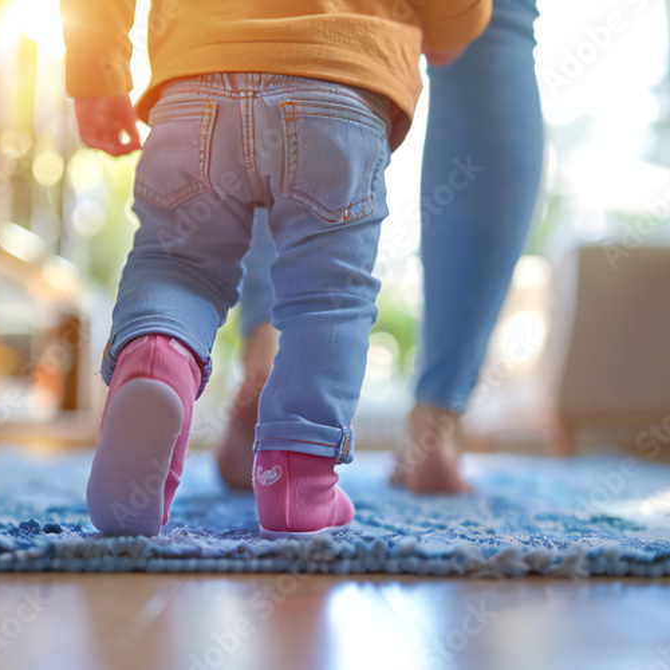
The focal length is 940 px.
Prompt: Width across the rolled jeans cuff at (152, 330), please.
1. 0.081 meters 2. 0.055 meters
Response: 1

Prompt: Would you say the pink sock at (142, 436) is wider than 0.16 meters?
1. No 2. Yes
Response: 1

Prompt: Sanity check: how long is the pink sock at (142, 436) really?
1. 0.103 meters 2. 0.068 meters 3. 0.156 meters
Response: 3

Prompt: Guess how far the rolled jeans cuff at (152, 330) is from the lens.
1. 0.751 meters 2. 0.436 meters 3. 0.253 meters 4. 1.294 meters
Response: 1

